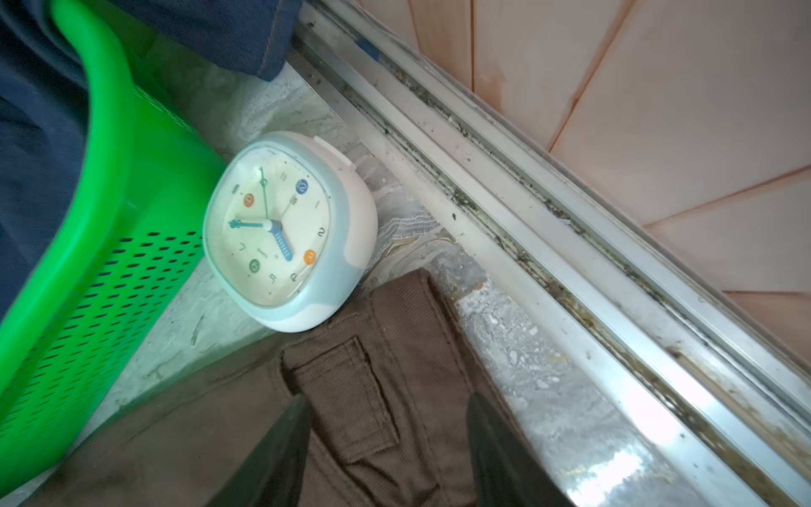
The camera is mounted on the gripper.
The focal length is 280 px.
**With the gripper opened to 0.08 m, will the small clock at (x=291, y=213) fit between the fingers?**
Nope.

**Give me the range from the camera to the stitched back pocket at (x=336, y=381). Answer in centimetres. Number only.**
16.1

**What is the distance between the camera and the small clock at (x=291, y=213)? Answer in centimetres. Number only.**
15.7

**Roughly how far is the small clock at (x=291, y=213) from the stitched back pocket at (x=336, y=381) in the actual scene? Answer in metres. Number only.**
0.092

